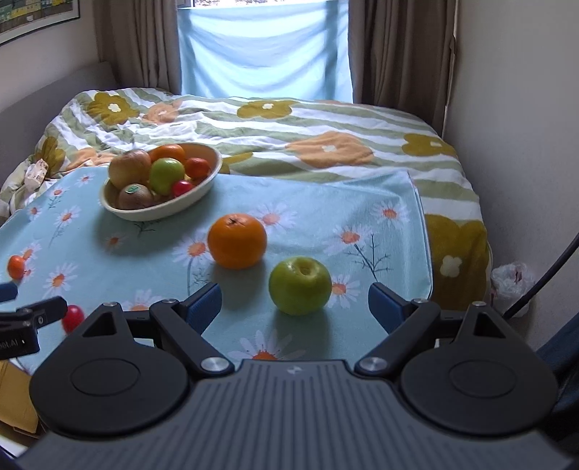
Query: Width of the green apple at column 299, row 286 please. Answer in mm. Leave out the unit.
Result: 54
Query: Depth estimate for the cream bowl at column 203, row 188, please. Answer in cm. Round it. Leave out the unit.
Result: 34
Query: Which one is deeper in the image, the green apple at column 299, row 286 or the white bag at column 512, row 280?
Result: white bag
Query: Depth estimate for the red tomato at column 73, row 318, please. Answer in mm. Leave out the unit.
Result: 190
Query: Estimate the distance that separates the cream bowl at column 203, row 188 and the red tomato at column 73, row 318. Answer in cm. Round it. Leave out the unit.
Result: 23
